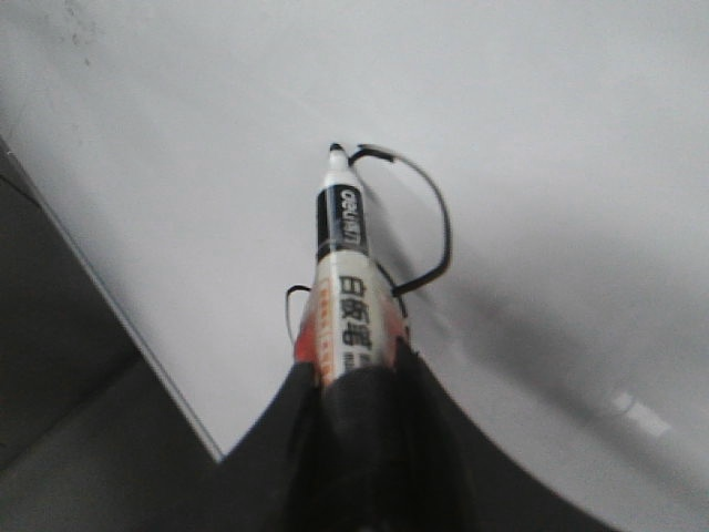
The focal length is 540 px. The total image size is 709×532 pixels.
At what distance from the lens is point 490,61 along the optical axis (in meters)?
0.136

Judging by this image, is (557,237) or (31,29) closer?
(557,237)

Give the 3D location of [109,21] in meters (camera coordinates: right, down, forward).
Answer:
(-0.128, -0.123, 0.292)

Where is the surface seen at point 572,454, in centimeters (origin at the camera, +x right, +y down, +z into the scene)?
(6.3, 5.7, 15.6)

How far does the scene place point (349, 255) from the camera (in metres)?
0.142

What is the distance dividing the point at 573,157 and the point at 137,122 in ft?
0.844

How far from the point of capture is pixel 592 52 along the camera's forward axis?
11.7 centimetres

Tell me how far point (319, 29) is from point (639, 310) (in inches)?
4.92

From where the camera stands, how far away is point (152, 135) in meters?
0.304

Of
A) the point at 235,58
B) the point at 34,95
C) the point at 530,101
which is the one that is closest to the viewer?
the point at 530,101

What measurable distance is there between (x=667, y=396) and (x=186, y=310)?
311 mm

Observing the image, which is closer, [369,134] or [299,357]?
[299,357]

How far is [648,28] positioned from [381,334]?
83mm

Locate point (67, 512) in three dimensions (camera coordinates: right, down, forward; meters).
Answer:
(-0.047, 0.043, 0.091)

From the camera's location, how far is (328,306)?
0.129 meters

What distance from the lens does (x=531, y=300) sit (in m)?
0.151

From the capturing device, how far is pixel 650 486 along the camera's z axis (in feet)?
0.308

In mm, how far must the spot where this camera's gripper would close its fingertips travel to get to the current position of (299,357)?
20

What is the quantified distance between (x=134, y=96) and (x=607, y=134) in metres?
0.259

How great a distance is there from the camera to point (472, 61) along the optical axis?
0.458ft

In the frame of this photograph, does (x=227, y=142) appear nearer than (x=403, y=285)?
No

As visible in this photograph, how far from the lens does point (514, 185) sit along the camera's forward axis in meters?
0.144

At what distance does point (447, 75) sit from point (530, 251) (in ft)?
0.170

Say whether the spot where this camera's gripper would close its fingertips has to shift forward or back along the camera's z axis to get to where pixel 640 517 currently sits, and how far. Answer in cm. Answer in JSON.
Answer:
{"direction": "back", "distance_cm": 2.0}

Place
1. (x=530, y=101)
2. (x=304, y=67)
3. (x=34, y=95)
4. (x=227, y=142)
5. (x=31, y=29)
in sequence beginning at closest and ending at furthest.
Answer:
(x=530, y=101)
(x=304, y=67)
(x=227, y=142)
(x=31, y=29)
(x=34, y=95)

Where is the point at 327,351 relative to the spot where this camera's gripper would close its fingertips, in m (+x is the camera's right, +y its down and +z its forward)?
(-0.008, -0.010, 0.004)

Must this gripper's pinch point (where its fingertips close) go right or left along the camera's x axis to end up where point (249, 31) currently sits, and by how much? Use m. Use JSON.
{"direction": "left", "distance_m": 0.041}
